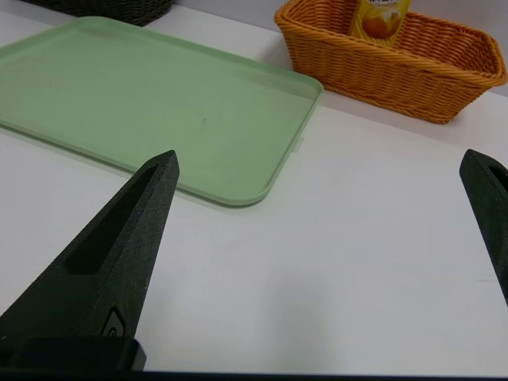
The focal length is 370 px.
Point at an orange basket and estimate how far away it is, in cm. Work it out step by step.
Location: (421, 79)
Edges: (279, 27), (493, 86)
Size in pixels = √((493 − 279)² + (86 − 27)²) = 222 px
Physical size ≈ 25.7 cm
Depth = focal length × physical size ÷ size in pixels = 370 × 25.7 ÷ 222 = 42.8 cm
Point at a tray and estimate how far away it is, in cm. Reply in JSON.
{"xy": [120, 92], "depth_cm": 43.5}
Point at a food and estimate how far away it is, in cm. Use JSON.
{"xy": [368, 29], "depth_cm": 47.5}
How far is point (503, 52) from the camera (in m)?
0.564
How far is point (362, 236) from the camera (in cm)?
32.5
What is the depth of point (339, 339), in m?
0.252
